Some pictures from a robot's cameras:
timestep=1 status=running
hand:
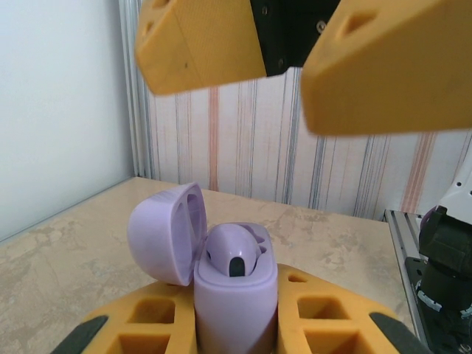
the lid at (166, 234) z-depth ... 6.5 centimetres
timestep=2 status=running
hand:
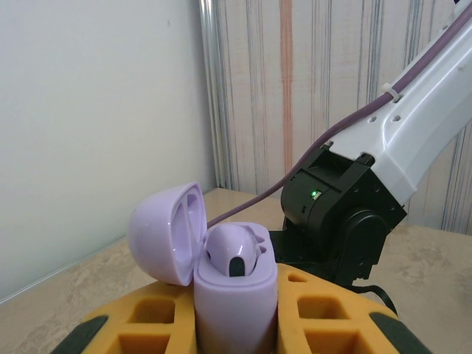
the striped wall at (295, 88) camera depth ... 81.3 centimetres
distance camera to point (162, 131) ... 88.7 centimetres
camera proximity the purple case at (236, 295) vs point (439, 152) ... The purple case at (236, 295)
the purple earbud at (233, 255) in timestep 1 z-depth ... 6.7 centimetres
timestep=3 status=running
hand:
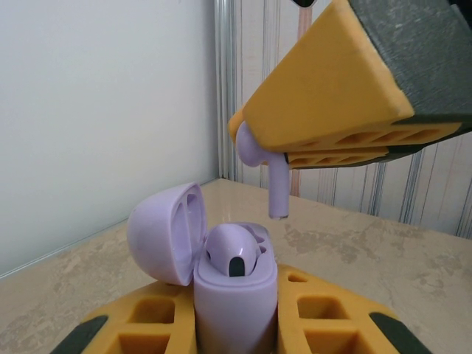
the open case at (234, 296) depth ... 6.1 centimetres
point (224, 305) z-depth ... 6.1 centimetres
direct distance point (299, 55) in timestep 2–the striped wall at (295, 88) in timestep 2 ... 8.7 centimetres
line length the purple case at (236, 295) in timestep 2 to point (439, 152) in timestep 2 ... 22.8 centimetres
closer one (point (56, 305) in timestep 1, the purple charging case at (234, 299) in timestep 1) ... The purple charging case at (234, 299) in timestep 1
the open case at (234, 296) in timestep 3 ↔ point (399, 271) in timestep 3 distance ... 54.6 centimetres
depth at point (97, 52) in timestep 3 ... 63.8 centimetres
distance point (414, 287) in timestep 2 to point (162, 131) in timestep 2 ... 73.7 centimetres
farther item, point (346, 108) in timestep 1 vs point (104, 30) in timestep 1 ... Point (104, 30) in timestep 1
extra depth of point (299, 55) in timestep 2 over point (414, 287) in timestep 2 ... 29.9 centimetres
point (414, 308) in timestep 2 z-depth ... 43.9 centimetres
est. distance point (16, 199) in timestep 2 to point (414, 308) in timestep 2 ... 76.7 centimetres
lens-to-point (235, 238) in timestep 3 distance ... 6.9 centimetres
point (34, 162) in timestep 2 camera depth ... 61.7 centimetres
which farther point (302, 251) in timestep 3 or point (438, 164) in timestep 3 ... Point (438, 164) in timestep 3
